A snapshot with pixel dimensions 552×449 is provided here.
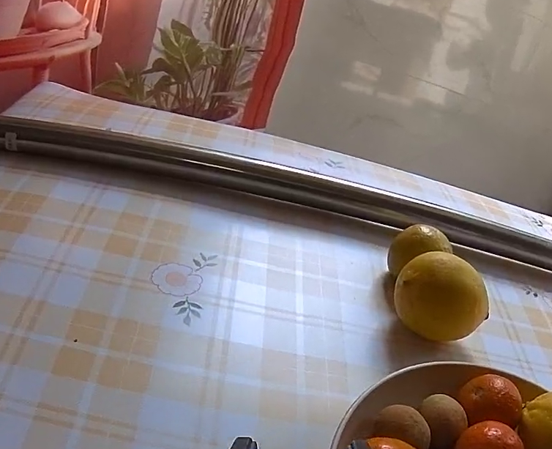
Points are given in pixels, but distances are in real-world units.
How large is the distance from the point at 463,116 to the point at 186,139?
4.046ft

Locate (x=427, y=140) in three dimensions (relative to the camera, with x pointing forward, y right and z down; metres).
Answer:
(1.576, 0.444, -0.259)

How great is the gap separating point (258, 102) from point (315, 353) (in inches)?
41.09

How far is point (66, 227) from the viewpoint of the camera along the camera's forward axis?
34.4cm

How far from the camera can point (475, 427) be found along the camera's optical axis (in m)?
0.233

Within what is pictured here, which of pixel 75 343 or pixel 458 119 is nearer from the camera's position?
pixel 75 343

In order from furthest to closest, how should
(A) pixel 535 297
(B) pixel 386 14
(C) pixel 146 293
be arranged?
(B) pixel 386 14 → (A) pixel 535 297 → (C) pixel 146 293

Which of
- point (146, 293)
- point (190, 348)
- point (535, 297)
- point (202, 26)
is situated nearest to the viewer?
point (190, 348)

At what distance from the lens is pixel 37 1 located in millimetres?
757

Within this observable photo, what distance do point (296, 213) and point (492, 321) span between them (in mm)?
172

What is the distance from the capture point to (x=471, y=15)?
4.512 ft

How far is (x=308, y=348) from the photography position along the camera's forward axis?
12.05 inches

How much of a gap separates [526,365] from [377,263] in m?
0.132

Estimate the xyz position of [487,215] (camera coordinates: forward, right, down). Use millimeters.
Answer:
(544, 220, -14)

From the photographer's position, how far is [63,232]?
33.9 centimetres

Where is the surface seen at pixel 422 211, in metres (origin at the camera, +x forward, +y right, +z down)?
(0.444, 0.121, -0.013)

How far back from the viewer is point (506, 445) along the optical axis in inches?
8.80

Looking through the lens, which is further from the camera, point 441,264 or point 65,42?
point 65,42

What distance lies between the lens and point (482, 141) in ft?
5.157

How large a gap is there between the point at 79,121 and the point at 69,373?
0.309 m

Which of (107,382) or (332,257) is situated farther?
(332,257)

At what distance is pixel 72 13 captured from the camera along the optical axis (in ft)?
2.695

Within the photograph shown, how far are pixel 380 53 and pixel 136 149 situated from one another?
1.167 meters
